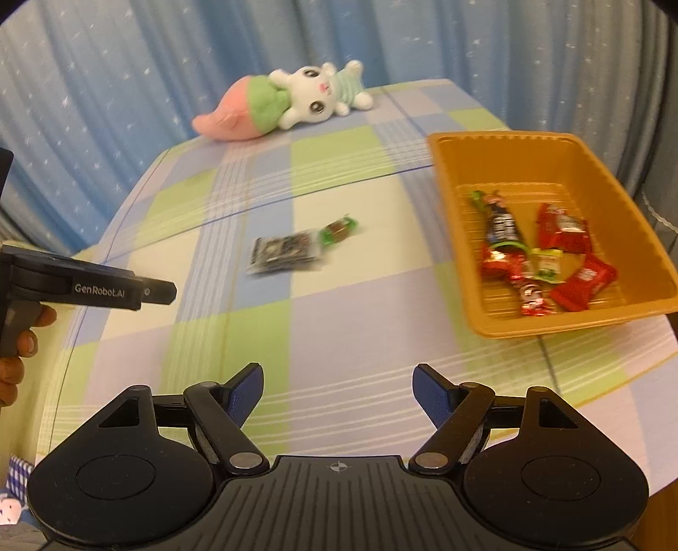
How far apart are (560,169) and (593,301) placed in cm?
19.6

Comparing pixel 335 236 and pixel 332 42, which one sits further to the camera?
pixel 332 42

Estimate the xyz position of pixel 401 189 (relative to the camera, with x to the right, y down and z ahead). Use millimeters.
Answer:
(81, -134, 386)

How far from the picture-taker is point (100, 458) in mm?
46

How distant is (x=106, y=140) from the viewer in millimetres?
708

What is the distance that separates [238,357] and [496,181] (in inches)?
14.37

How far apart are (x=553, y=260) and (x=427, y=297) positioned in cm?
13.3

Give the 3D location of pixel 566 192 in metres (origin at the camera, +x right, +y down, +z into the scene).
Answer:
(0.297, -0.132, 0.318)

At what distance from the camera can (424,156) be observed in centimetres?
41.6

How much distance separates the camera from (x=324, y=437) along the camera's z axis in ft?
0.754

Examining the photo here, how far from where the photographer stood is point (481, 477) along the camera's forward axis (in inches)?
1.92

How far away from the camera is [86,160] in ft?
2.376

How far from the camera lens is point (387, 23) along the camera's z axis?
555 mm

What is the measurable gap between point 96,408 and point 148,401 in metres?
0.342

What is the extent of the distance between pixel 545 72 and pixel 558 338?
2.714 feet

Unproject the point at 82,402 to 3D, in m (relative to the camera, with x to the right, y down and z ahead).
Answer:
(-0.333, 0.142, 0.298)

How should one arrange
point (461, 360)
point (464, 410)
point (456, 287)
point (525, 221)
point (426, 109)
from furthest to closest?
point (426, 109) > point (525, 221) > point (456, 287) > point (461, 360) > point (464, 410)

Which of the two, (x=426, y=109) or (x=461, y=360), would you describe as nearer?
(x=461, y=360)

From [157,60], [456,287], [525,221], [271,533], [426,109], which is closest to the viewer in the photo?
[271,533]

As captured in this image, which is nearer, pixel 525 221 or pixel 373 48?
pixel 525 221

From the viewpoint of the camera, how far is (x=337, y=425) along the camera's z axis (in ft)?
0.767

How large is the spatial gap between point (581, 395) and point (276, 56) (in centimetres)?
82.5

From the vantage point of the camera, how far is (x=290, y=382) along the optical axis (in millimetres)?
266
